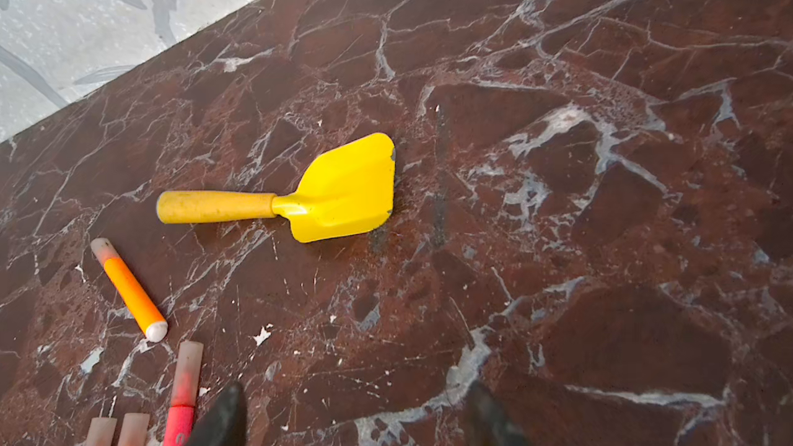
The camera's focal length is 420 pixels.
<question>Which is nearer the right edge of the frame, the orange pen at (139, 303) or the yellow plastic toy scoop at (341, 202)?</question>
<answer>the yellow plastic toy scoop</answer>
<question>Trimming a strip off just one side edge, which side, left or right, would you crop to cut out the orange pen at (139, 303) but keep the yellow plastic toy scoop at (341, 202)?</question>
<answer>left</answer>
